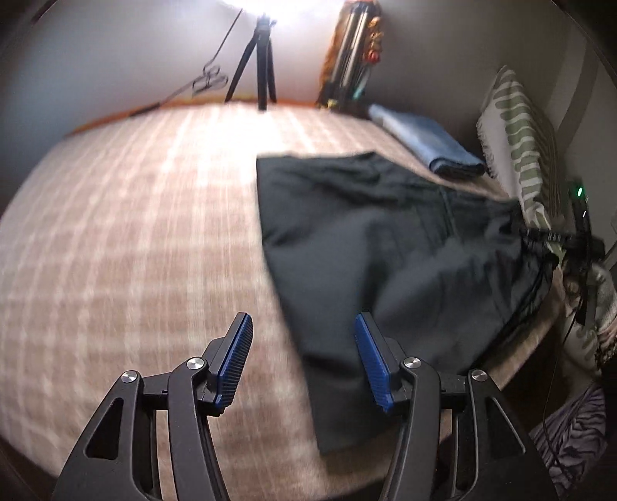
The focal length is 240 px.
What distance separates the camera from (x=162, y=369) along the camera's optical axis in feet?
0.366

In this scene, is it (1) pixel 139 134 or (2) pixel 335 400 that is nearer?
(2) pixel 335 400

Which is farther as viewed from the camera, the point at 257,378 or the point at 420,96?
the point at 420,96

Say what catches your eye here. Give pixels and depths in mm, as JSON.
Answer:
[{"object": "dark pants", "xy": [385, 247], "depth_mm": 203}, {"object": "plaid bedcover", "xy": [135, 239], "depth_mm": 173}]

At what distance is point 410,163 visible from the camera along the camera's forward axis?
0.359m

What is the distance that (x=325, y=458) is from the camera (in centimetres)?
10.5

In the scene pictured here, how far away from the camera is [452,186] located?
34.9 cm

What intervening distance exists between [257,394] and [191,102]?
1.653 ft

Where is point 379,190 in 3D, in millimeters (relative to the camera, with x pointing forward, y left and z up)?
(259, -85, 76)

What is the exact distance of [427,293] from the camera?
0.177 meters

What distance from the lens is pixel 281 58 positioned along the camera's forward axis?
354 millimetres

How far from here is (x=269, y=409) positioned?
11.9 cm

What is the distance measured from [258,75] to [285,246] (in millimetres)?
364

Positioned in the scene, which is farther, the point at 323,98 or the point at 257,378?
the point at 323,98

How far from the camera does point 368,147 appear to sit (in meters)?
0.354

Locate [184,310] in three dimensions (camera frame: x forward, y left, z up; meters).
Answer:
(0.141, 0.081, -0.036)

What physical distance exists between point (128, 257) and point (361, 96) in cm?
52.4
